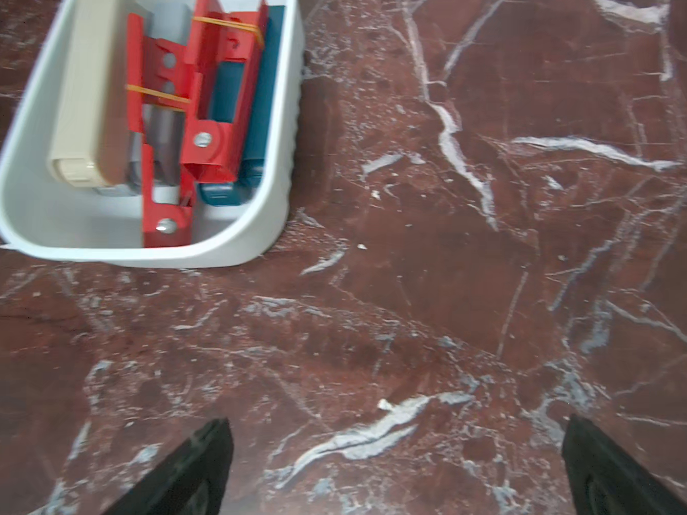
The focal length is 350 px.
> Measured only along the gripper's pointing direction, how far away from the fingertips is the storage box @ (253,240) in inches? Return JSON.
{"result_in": 4.9}
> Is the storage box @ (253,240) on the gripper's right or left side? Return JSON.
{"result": "left"}
